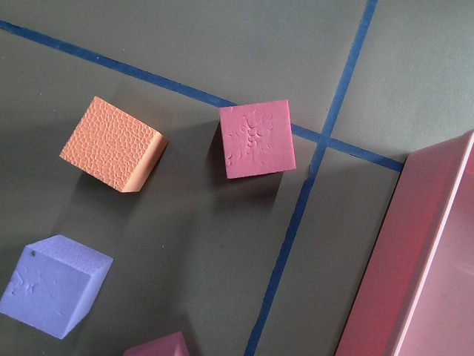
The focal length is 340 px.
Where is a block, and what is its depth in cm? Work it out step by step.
Location: (52, 291)
Edge pixels: (16, 266), (93, 302)
Apparent size = sqrt((93 - 16)**2 + (302 - 266)**2) = 85 px
Physical size ~ 7.6 cm
Depth = focal length * physical size / apparent size = 340 * 7.6 / 85 = 30.4 cm
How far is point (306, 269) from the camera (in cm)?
35.2
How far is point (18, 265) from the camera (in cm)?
28.5
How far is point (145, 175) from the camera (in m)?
0.333
